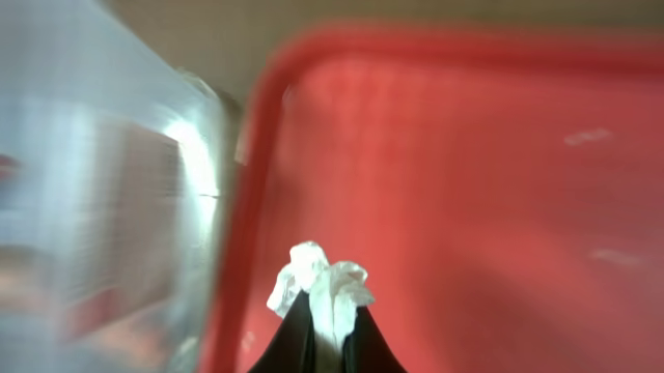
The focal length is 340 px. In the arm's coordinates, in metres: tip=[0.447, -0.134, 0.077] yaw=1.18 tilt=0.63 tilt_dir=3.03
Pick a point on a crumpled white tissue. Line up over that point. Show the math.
Crumpled white tissue: pixel (323, 274)
Going straight down, the gripper lands at: (360, 275)
Gap right in the picture ≈ -0.001 m
Gap up in the picture ≈ 0.009 m
Picture right, in the arm's axes = (cos(yaw), sin(yaw)) = (cos(1.18), sin(1.18)) = (0.381, 0.925)
Picture up, in the arm's axes = (-sin(yaw), cos(yaw)) = (-0.925, 0.381)
Move = gap right * picture right + gap up * picture up = -0.001 * (0.381, 0.925) + 0.009 * (-0.925, 0.381) = (-0.009, 0.003) m
Target = tip + move = (0.447, -0.134) + (-0.009, 0.003) = (0.438, -0.131) m
Length of the move = sqrt((-0.009)^2 + 0.003^2) = 0.009 m
Lined up already (within 0.02 m)? 0.009 < 0.02, so yes
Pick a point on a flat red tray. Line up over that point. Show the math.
Flat red tray: pixel (467, 155)
Going straight down, the gripper lands at: (360, 275)
Gap right in the picture ≈ 0.054 m
Gap up in the picture ≈ 0.060 m
Picture right, in the arm's axes = (cos(yaw), sin(yaw)) = (cos(1.18), sin(1.18)) = (0.381, 0.925)
Picture up, in the arm's axes = (-sin(yaw), cos(yaw)) = (-0.925, 0.381)
Move = gap right * picture right + gap up * picture up = 0.054 * (0.381, 0.925) + 0.060 * (-0.925, 0.381) = (-0.035, 0.073) m
Target = tip + move = (0.447, -0.134) + (-0.035, 0.073) = (0.412, -0.061) m
Length of the move = sqrt((-0.035)^2 + 0.073^2) = 0.081 m
Lined up already (within 0.02 m)? 0.081 >= 0.02, so no
